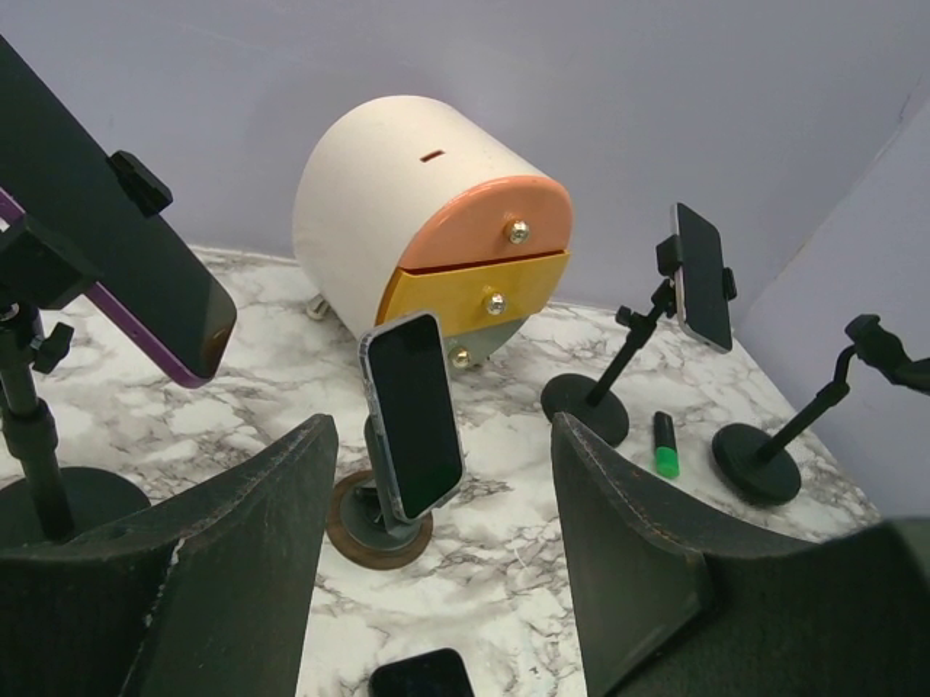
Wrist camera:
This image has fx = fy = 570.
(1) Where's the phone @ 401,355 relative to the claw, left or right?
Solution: Left.
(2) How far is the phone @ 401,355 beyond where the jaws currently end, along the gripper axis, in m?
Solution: Approx. 0.177 meters.
